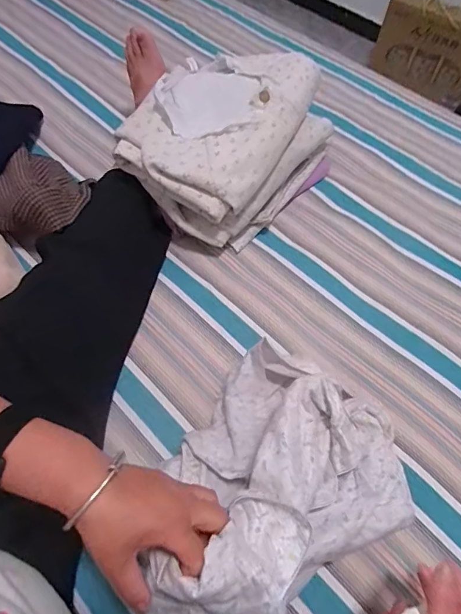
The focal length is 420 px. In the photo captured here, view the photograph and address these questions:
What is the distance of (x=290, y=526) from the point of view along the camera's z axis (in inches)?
15.33

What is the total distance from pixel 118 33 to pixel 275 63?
633 millimetres

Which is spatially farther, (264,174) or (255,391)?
(264,174)

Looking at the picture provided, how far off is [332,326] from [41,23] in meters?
1.141

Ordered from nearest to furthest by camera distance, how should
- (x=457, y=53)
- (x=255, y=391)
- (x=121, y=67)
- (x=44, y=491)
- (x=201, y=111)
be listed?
(x=44, y=491), (x=255, y=391), (x=201, y=111), (x=121, y=67), (x=457, y=53)

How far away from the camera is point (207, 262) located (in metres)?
0.689

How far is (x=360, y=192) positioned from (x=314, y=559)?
2.026 ft

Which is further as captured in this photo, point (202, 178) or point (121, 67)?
point (121, 67)

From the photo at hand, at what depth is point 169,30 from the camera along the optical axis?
1102 mm

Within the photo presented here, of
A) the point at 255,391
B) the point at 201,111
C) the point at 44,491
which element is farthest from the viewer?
the point at 201,111

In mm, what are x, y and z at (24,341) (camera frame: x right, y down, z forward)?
(-259, 43, 539)

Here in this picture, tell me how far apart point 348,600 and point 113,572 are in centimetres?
27.8

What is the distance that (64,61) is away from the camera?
3.433 ft

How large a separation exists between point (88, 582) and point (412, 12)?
2334 mm

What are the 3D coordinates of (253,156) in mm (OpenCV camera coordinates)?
(34, -226, 623)

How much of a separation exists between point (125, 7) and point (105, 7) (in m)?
0.060

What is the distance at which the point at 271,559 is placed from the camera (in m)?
0.372

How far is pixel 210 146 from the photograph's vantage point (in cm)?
62.8

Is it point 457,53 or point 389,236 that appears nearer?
point 389,236

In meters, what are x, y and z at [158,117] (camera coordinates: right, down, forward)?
(-0.110, -0.293, 0.643)

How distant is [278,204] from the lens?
729 millimetres

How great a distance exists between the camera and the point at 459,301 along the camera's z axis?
654 mm

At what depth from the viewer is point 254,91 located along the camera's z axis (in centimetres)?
66.5
